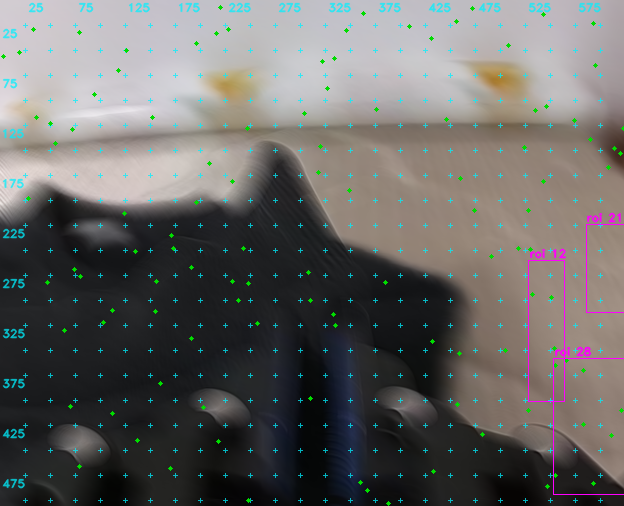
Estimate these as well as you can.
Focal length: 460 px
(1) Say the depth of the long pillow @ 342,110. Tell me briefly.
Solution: About 37.3 cm from the camera.
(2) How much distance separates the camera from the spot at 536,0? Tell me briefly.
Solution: Around 32.7 cm.
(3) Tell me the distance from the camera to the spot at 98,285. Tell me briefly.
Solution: Its depth is about 26.8 cm.
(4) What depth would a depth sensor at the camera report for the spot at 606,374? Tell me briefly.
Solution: Around 19.3 cm.
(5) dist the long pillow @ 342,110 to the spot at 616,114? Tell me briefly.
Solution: About 30.3 cm apart.
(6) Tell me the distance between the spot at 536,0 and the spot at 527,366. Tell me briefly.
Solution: They're about 32.2 cm apart.
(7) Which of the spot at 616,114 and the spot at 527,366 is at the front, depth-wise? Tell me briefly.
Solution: The spot at 527,366 is nearer.
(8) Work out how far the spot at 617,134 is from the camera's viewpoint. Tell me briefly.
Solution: Somewhere near 39.6 cm.
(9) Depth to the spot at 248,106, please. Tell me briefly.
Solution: Somewhere near 37.9 cm.
